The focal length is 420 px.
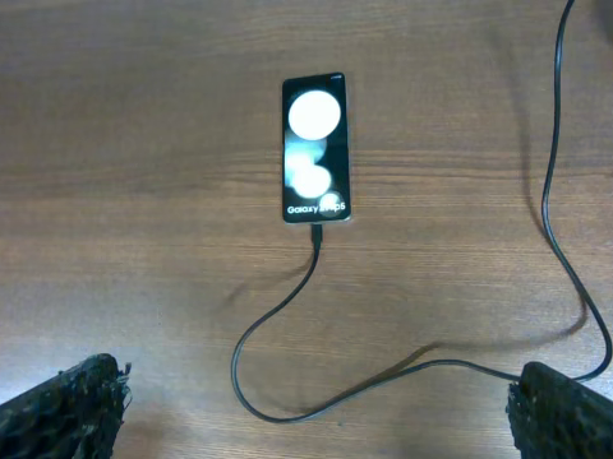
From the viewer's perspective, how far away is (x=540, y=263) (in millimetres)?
370

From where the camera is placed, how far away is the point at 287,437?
389 mm

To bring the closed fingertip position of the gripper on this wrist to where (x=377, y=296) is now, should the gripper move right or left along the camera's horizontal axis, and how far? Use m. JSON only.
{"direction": "right", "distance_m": 0.065}

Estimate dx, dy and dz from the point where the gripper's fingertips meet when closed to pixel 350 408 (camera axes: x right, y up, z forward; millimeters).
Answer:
(38, -131, 287)

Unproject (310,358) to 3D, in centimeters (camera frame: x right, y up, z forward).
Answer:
(0.5, -12.5, 39.9)

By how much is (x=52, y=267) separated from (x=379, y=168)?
0.39 m

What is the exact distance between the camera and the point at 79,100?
0.54 m

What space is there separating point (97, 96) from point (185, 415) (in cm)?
39.9

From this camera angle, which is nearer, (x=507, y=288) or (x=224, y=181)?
(x=507, y=288)

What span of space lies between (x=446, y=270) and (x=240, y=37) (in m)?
0.36

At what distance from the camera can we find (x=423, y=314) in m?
0.39

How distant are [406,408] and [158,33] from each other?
0.52 meters

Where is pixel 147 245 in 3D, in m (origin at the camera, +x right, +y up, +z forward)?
(-0.176, -0.018, 0.467)

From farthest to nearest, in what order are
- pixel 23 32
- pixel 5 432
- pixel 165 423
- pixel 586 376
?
pixel 23 32, pixel 165 423, pixel 586 376, pixel 5 432

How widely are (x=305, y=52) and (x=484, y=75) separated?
0.649 ft

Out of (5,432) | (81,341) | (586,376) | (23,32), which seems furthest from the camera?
(23,32)

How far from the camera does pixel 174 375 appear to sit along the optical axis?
0.43m

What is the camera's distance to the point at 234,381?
1.346 ft

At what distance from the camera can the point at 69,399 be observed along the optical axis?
78 millimetres

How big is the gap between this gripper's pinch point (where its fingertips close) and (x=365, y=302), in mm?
311

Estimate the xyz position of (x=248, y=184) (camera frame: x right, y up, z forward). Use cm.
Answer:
(-6.3, 4.9, 45.4)

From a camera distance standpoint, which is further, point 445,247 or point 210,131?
point 210,131

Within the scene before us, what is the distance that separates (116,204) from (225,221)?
13.9cm

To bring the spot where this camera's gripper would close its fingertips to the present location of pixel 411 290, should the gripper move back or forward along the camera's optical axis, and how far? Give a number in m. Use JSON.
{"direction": "forward", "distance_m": 0.297}

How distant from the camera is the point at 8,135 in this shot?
55.0cm

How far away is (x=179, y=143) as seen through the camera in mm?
487

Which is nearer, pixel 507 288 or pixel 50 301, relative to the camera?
pixel 507 288
